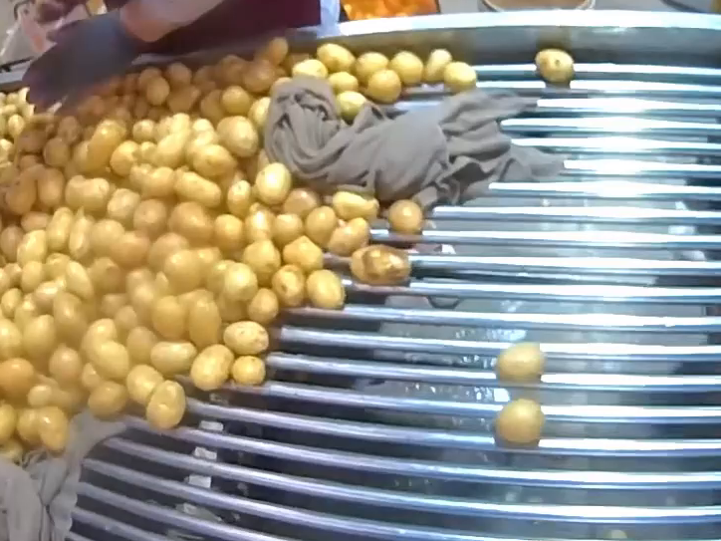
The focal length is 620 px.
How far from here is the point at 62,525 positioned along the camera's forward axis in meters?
0.543

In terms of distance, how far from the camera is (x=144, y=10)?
0.637m

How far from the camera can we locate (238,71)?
2.240 ft

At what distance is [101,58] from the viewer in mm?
663

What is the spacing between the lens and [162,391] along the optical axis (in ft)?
1.809

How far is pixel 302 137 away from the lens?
1.998ft

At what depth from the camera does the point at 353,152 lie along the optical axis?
59.1 cm

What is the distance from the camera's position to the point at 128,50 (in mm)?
675
